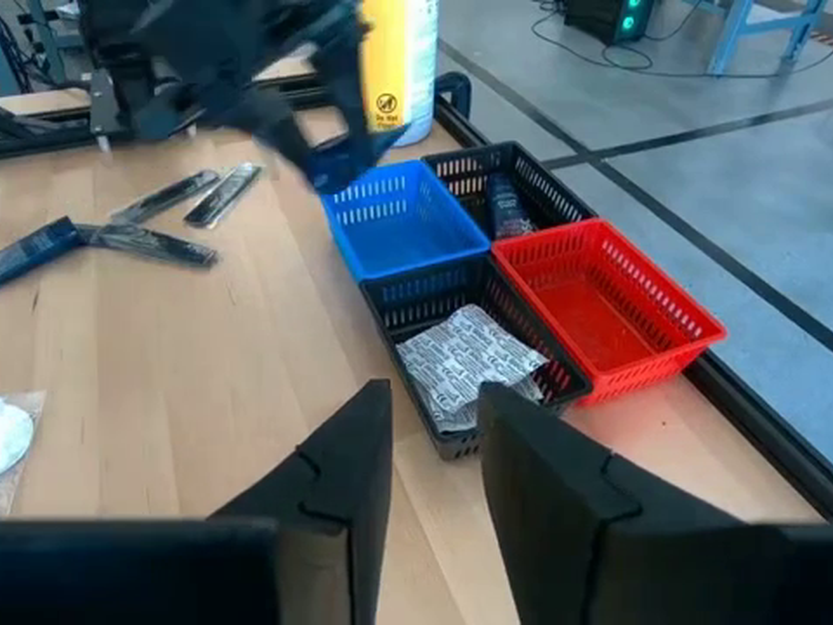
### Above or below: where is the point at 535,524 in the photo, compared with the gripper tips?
Below.

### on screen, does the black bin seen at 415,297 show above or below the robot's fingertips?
Above.

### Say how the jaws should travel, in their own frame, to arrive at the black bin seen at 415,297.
Right: 1.2 centimetres; down: 9.7 centimetres; forward: 34.0 centimetres.

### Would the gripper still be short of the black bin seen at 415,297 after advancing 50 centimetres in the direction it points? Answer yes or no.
No.

